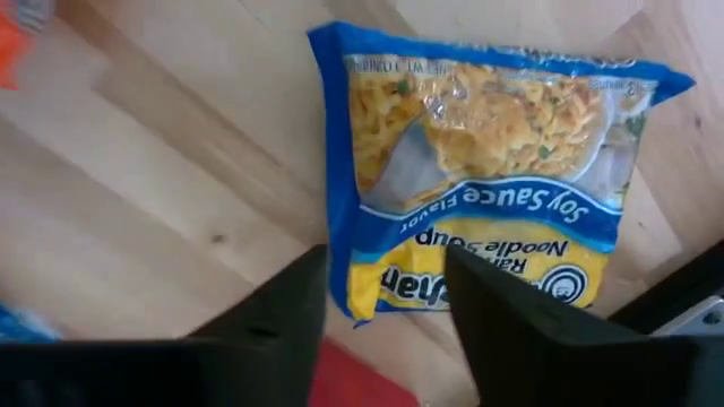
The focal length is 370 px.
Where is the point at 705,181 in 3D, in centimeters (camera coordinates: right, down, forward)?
(17.7, -1.1, 18.9)

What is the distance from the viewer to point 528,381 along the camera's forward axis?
6.7 centimetres

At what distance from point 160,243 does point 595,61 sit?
0.195 meters

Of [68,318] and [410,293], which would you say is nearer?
[410,293]

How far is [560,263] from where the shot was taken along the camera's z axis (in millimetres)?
154

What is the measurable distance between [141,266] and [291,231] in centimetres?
7.2

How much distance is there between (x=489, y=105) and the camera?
0.126 m

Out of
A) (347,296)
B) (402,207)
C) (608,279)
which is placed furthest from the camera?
(608,279)

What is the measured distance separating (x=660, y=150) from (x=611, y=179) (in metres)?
0.060

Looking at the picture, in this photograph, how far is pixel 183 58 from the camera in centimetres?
13.7

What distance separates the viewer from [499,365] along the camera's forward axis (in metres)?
0.077

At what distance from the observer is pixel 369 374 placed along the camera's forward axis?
20.9 cm

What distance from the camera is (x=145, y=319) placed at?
0.184m

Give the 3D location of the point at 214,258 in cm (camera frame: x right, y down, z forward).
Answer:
(-6.9, 2.6, 17.4)

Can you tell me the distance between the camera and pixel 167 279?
17.6cm

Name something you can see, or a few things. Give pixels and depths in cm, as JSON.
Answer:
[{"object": "soy-sauce packet", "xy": [487, 170], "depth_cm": 13.0}]

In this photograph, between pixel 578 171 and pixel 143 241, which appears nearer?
pixel 578 171

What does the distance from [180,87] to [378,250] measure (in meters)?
0.098
